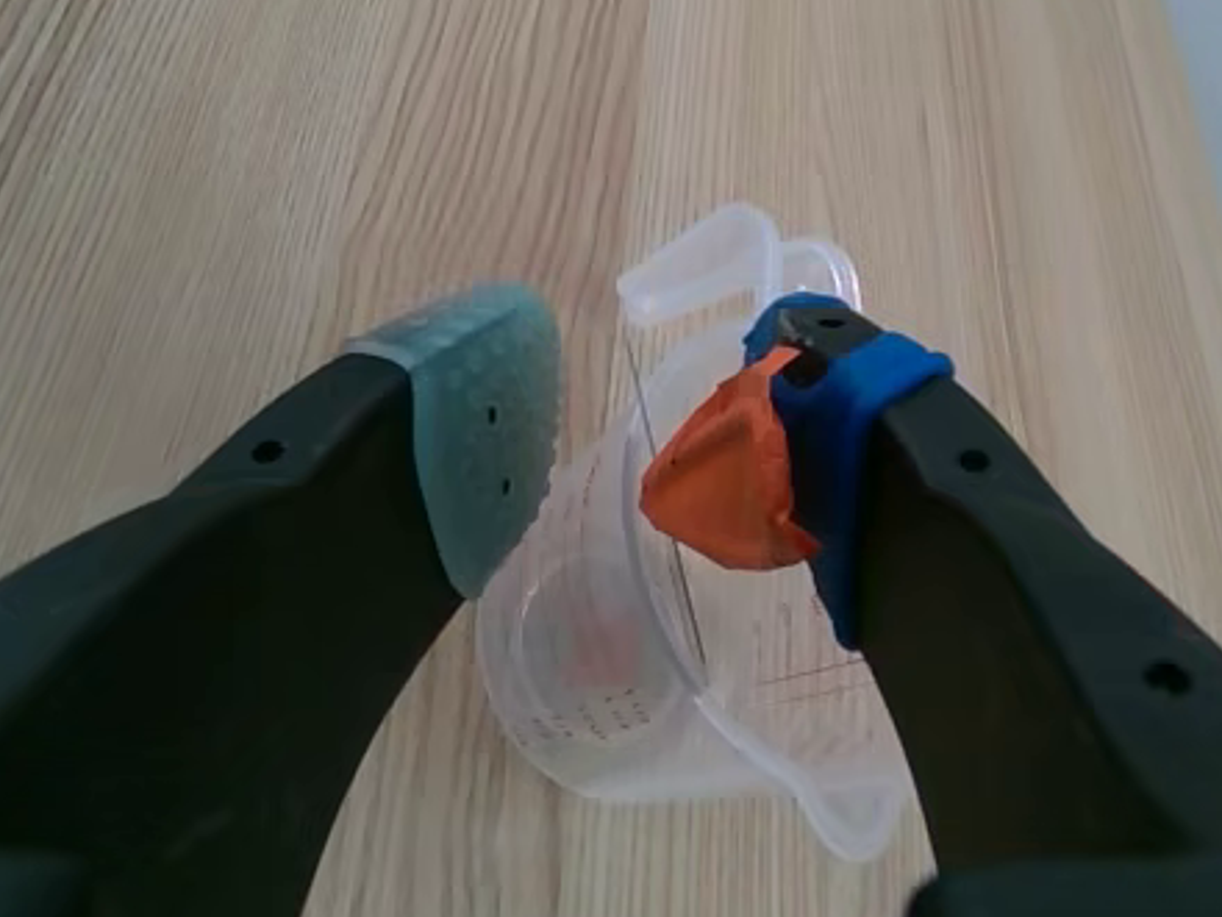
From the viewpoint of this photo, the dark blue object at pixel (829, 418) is 101 mm away.
